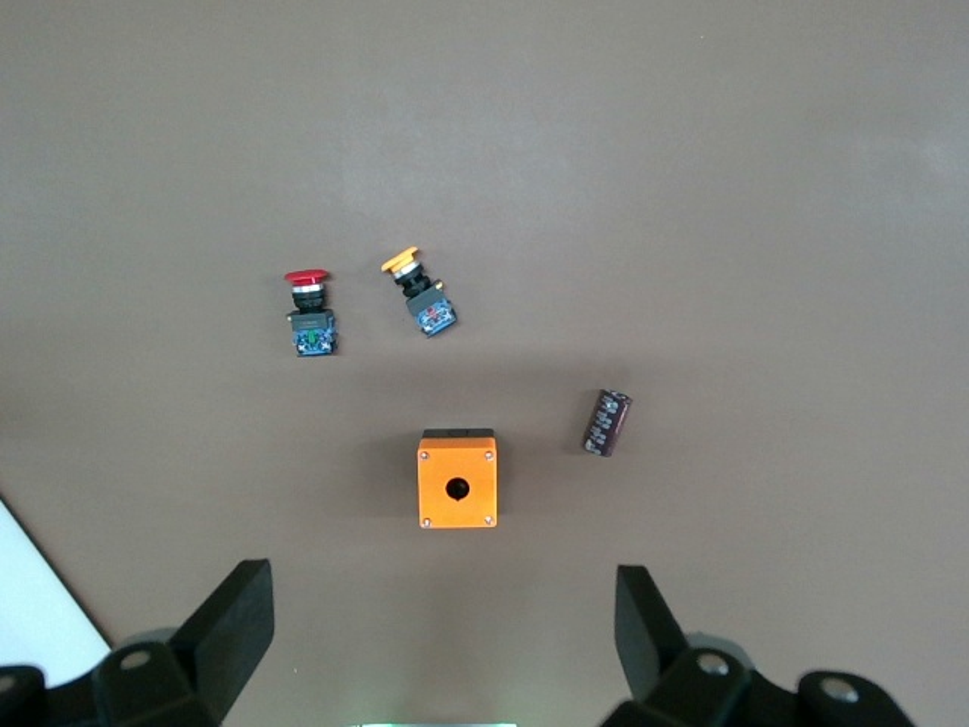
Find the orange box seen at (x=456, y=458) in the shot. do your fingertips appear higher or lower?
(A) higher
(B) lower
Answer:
B
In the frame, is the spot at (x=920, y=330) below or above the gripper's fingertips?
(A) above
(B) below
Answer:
A
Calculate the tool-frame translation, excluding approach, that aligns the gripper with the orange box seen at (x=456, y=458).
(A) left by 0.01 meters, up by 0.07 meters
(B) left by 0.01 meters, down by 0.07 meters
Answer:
B
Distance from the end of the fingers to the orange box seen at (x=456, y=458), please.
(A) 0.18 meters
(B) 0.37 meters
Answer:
B
